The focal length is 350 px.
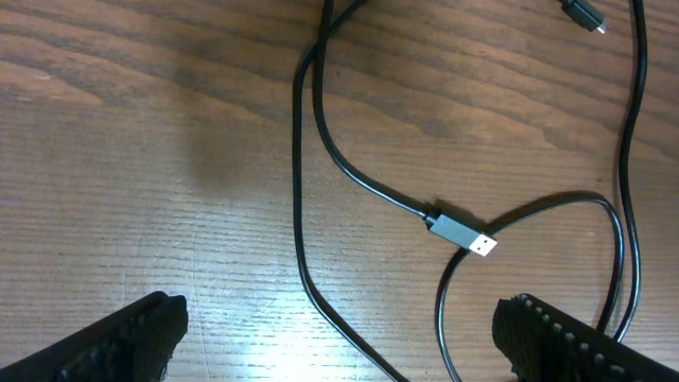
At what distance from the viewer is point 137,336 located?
0.078 metres

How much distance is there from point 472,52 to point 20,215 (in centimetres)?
24.3

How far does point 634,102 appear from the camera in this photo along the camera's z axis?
21.5 cm

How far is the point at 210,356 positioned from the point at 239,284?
43 millimetres

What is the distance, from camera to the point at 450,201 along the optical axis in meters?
0.202

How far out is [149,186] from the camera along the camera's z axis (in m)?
0.169

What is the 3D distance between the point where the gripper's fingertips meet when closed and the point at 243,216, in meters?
0.101

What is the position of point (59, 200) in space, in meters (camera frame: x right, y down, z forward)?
(-0.134, 0.004, 0.162)

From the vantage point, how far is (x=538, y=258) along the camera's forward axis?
0.724 ft

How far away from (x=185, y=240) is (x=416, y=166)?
0.130 metres

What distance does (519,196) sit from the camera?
0.692 ft

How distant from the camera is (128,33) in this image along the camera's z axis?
0.158 metres

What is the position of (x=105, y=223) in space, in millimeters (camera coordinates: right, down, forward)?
(-116, 16, 168)

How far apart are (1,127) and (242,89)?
10.7cm

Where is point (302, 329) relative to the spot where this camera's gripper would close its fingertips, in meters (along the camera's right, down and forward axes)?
(-0.021, 0.045, 0.101)

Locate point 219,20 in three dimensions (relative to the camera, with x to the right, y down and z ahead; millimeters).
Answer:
(-59, -82, 165)

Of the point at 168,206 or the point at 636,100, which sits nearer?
the point at 168,206

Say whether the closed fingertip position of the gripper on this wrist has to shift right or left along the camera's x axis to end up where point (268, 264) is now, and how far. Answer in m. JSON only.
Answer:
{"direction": "left", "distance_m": 0.039}

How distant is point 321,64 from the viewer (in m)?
0.175

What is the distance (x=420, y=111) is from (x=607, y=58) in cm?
12.6

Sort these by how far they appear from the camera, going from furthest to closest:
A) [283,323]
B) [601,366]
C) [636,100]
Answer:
1. [636,100]
2. [283,323]
3. [601,366]

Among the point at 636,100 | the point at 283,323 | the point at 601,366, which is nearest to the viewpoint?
the point at 601,366

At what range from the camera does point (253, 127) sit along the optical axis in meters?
0.175

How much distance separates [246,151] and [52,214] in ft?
0.315

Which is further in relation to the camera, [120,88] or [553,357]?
[120,88]

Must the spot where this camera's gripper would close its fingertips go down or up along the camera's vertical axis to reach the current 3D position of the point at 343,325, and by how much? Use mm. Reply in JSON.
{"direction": "down", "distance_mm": 44}

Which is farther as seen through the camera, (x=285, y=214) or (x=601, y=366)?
(x=285, y=214)
